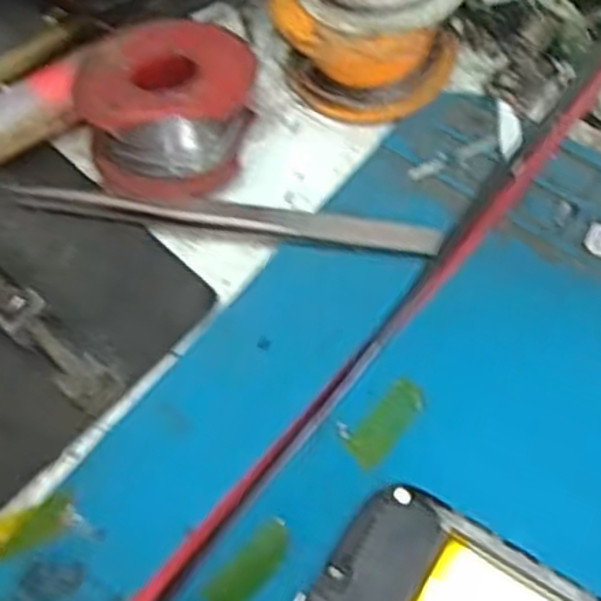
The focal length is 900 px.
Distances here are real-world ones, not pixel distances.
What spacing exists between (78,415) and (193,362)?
0.032m

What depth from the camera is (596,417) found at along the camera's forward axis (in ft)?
0.742

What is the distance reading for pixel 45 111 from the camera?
11.11 inches

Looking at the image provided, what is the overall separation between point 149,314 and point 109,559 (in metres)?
0.064

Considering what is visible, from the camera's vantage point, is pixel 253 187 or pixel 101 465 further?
pixel 253 187

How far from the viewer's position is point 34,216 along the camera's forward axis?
28.1 centimetres

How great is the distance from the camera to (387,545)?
211mm

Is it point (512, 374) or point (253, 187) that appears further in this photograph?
point (253, 187)

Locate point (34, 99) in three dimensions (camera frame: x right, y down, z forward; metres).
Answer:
(-0.080, -0.062, 0.283)

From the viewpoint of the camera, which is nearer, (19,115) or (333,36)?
(333,36)

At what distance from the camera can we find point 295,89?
0.290m

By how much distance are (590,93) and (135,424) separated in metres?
0.142

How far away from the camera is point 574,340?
23.5cm

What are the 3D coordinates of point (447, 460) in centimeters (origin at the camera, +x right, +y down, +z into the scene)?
(3.7, 3.9, 22.7)

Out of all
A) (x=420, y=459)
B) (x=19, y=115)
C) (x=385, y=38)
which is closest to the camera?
(x=420, y=459)

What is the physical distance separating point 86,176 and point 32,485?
3.68 inches

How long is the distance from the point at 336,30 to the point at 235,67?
32 millimetres

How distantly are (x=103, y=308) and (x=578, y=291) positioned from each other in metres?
0.132

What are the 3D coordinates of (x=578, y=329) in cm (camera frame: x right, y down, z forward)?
(7.3, 0.8, 23.5)

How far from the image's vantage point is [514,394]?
0.761 ft

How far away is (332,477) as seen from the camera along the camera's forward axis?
0.751 ft

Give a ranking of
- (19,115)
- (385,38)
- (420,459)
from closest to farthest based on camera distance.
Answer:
1. (420,459)
2. (385,38)
3. (19,115)

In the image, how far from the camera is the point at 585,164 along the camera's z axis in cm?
25.4
